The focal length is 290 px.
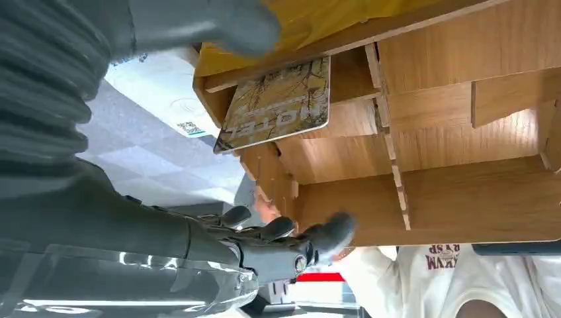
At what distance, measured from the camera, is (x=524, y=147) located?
0.668 feet

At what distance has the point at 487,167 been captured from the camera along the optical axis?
8.55 inches

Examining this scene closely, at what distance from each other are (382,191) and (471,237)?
72 mm

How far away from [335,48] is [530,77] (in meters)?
0.118

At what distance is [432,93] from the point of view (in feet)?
0.572

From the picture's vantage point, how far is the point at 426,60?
15.1cm

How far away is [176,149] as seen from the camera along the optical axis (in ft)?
7.210

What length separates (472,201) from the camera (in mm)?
212

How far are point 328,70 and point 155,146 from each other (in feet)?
7.422

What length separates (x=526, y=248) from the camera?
361 millimetres

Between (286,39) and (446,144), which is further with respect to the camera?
(446,144)

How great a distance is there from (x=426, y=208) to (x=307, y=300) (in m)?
3.376

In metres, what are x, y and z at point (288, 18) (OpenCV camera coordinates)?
(0.004, -0.081, 0.161)

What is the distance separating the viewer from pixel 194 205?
3355 mm

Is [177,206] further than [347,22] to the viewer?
Yes

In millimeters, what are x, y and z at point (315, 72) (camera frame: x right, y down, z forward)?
(16, -42, 136)

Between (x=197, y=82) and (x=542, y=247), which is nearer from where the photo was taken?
(x=197, y=82)

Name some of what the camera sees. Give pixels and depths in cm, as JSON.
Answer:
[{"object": "hotel card", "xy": [276, 105], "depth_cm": 13.1}]
